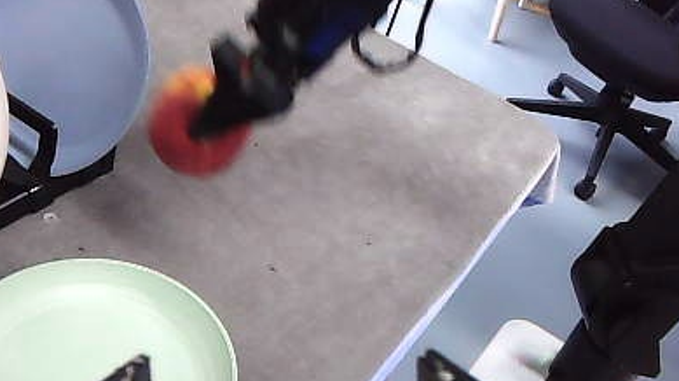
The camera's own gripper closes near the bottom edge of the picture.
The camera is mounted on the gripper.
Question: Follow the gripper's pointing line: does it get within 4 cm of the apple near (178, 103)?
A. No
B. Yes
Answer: A. No

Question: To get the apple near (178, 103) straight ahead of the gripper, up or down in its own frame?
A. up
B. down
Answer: B. down

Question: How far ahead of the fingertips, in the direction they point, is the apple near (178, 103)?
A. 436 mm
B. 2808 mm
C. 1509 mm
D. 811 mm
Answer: A. 436 mm

